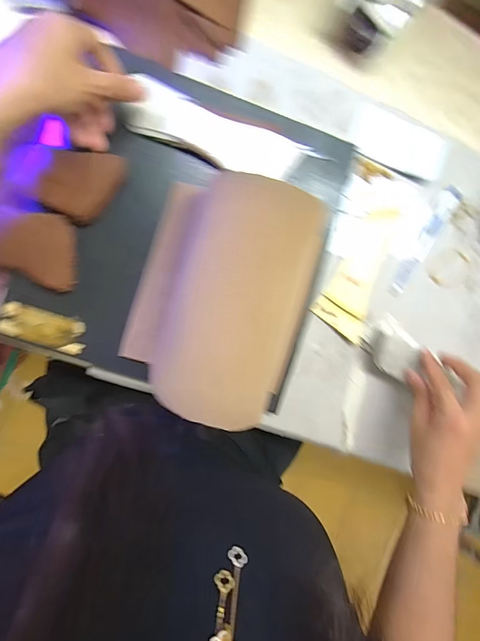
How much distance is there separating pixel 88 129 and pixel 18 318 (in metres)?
0.194

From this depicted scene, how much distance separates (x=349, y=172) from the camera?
15.21 inches

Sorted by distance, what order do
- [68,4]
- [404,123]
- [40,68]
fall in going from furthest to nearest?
[404,123]
[68,4]
[40,68]

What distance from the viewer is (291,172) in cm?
36.8

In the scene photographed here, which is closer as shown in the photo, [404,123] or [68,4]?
[68,4]

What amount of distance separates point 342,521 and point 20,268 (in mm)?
1326

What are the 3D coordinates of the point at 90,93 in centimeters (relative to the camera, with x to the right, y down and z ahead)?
(-11.8, -18.0, 27.9)

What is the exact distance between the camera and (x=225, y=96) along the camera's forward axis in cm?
37.1

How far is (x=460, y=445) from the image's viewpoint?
0.337 metres

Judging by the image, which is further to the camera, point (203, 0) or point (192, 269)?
point (203, 0)

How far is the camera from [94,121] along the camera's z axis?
1.031 ft

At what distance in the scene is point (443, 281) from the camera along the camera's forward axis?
0.421 meters

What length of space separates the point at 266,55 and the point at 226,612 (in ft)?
1.547

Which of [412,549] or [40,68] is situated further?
[412,549]

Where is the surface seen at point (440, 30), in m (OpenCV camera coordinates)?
(0.210, -0.302, 0.364)

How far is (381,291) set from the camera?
415 mm

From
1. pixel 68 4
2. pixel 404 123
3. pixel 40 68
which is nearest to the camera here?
pixel 40 68

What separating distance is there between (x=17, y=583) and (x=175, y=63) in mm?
438

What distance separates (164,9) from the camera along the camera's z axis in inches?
13.34

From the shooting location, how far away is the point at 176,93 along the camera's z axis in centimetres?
34.6

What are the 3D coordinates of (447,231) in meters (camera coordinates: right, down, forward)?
(0.245, -0.104, 0.412)

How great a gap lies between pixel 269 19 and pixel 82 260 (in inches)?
12.40

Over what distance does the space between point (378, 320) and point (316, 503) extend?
1.102 meters
